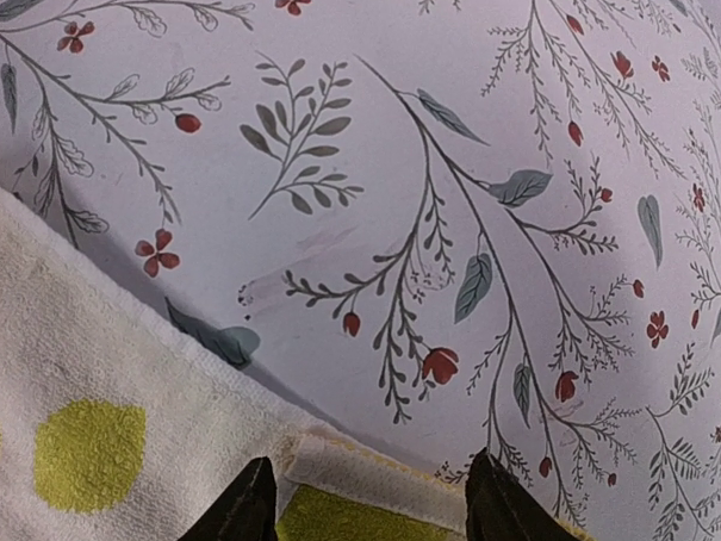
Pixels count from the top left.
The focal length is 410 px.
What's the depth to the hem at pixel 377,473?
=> 10.5 centimeters
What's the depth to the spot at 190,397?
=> 9.7 centimeters
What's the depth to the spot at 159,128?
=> 10.3 centimeters
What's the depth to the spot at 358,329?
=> 11.4 centimeters
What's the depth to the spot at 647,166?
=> 15.0 centimeters
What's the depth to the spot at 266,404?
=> 10.2 centimeters
